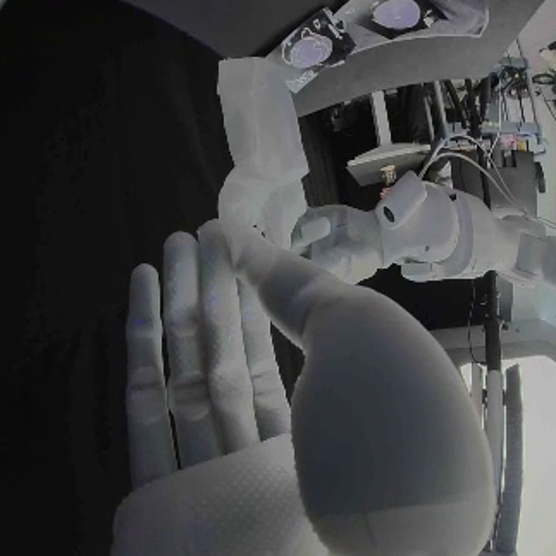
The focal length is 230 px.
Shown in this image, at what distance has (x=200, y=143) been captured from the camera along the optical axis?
2.343 feet

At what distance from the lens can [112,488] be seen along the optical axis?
34.0 centimetres

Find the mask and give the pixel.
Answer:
(259,128)

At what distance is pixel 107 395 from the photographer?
389mm

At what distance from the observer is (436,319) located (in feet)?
7.966

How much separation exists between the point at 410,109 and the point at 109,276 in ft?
6.449

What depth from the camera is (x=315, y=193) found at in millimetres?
1784

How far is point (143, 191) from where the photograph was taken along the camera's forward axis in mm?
523

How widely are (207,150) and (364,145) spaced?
221.9 centimetres

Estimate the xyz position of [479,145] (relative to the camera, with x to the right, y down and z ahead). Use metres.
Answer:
(0.628, -0.383, 0.542)

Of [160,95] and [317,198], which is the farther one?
[317,198]

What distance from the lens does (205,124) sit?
738 millimetres

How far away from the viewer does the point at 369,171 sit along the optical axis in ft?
5.611

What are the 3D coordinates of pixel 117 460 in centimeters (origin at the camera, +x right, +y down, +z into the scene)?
(-36.0, 29.3, 37.0)

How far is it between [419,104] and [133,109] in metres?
1.754

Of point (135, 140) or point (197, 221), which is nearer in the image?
point (135, 140)

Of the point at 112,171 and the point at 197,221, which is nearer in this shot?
the point at 112,171

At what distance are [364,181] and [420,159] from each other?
70.7 centimetres
